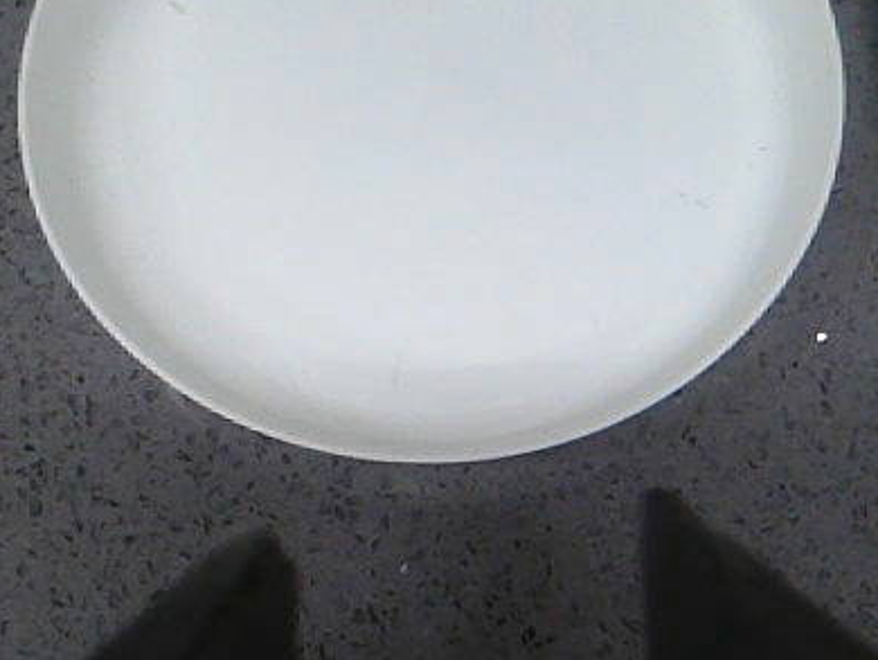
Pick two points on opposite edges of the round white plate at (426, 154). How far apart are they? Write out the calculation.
Actual size: about 17.9 cm
Edge pixels: (23, 156), (836, 156)
Size in the image = 836 - 23 = 813 px
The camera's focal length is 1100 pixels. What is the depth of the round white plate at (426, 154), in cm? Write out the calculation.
Depth = focal length * actual size / size in the image = 1100 * 17.9 / 813 = 24.2 cm
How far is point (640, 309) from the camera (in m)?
0.25
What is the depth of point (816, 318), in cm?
25.2
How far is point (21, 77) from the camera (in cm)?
25.2
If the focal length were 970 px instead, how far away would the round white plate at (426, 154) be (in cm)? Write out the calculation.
Depth = focal length * actual size / size in the image = 970 * 17.9 / 813 = 21.4 cm
